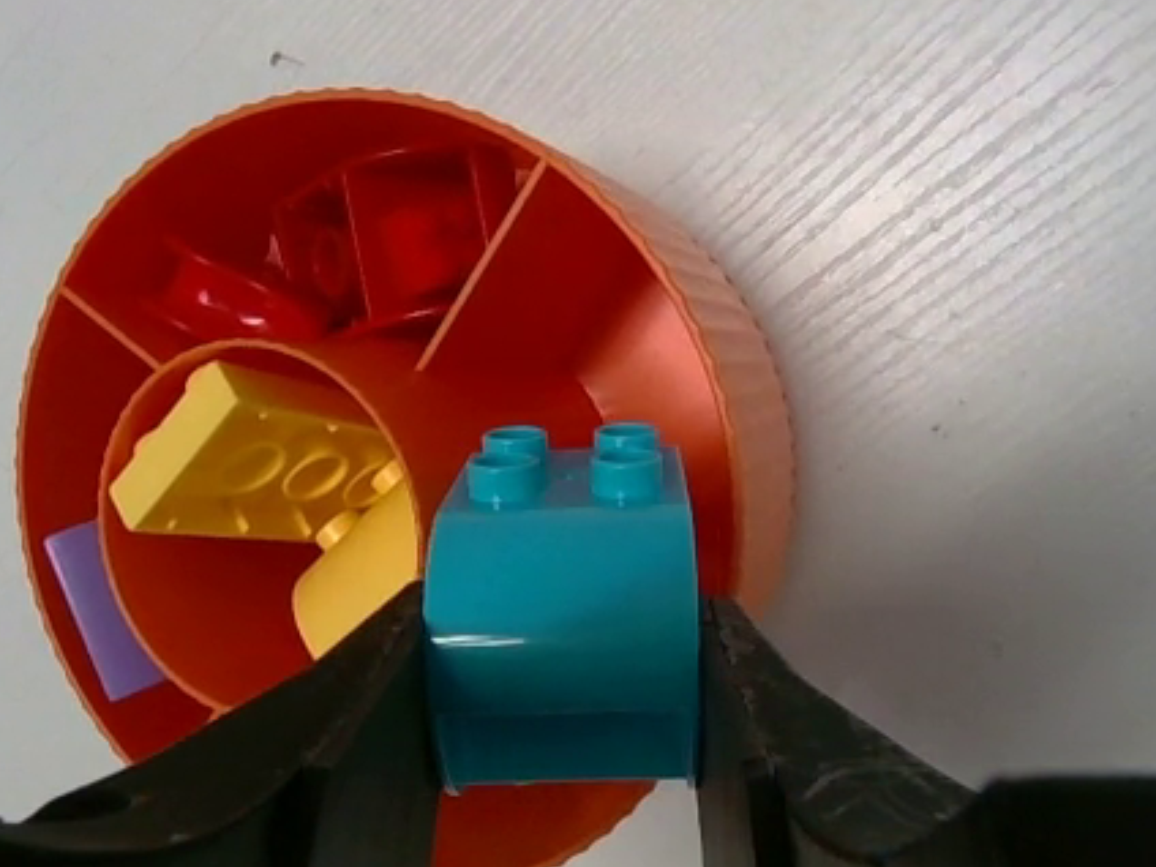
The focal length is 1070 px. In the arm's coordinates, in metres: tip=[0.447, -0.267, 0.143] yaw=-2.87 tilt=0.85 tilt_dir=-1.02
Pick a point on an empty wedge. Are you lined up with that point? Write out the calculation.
Empty wedge: at (592, 331)
Going straight down, the gripper lands at: (573, 610)
Gap right in the picture ≈ -0.023 m
Gap up in the picture ≈ 0.045 m
Picture right, in the arm's axes = (cos(yaw), sin(yaw)) = (cos(-2.87), sin(-2.87)) = (-0.963, -0.268)
Picture up, in the arm's axes = (-sin(yaw), cos(yaw)) = (0.268, -0.963)
Move = gap right · picture right + gap up · picture up = -0.023 · (-0.963, -0.268) + 0.045 · (0.268, -0.963) = (0.034, -0.037) m
Goal = tip + move = (0.447, -0.267) + (0.034, -0.037) = (0.481, -0.304) m
Length of the move = √(0.034² + (-0.037)²) = 0.050 m
Lined up (within 0.02 m)? 0.050 ≥ 0.02, so no
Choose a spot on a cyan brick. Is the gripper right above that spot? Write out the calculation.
Cyan brick: at (563, 601)
Going straight down, the gripper lands at: (573, 610)
Gap right in the picture ≈ 0.004 m
Gap up in the picture ≈ 0.005 m
Picture right, in the arm's axes = (cos(yaw), sin(yaw)) = (cos(-2.87), sin(-2.87)) = (-0.963, -0.268)
Picture up, in the arm's axes = (-sin(yaw), cos(yaw)) = (0.268, -0.963)
Move = gap right · picture right + gap up · picture up = 0.004 · (-0.963, -0.268) + 0.005 · (0.268, -0.963) = (-0.003, -0.006) m
Goal = tip + move = (0.447, -0.267) + (-0.003, -0.006) = (0.444, -0.273) m
Length of the move = √((-0.003)² + (-0.006)²) = 0.007 m
Lined up (within 0.02 m)? 0.007 < 0.02, so yes
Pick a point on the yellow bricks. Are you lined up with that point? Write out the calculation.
Yellow bricks: at (252, 459)
Going straight down, the gripper lands at: (573, 610)
Gap right in the picture ≈ -0.064 m
Gap up in the picture ≈ 0.020 m
Picture right, in the arm's axes = (cos(yaw), sin(yaw)) = (cos(-2.87), sin(-2.87)) = (-0.963, -0.268)
Picture up, in the arm's axes = (-sin(yaw), cos(yaw)) = (0.268, -0.963)
Move = gap right · picture right + gap up · picture up = -0.064 · (-0.963, -0.268) + 0.020 · (0.268, -0.963) = (0.067, -0.002) m
Goal = tip + move = (0.447, -0.267) + (0.067, -0.002) = (0.514, -0.269) m
Length of the move = √(0.067² + (-0.002)²) = 0.067 m
Lined up (within 0.02 m)? 0.067 ≥ 0.02, so no
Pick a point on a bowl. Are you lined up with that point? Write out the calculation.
Bowl: at (734, 385)
Going straight down, the gripper lands at: (573, 610)
Gap right in the picture ≈ 0.015 m
Gap up in the picture ≈ 0.032 m
Picture right, in the arm's axes = (cos(yaw), sin(yaw)) = (cos(-2.87), sin(-2.87)) = (-0.963, -0.268)
Picture up, in the arm's axes = (-sin(yaw), cos(yaw)) = (0.268, -0.963)
Move = gap right · picture right + gap up · picture up = 0.015 · (-0.963, -0.268) + 0.032 · (0.268, -0.963) = (-0.006, -0.035) m
Goal = tip + move = (0.447, -0.267) + (-0.006, -0.035) = (0.441, -0.302) m
Length of the move = √((-0.006)² + (-0.035)²) = 0.036 m
Lined up (within 0.02 m)? 0.036 ≥ 0.02, so no
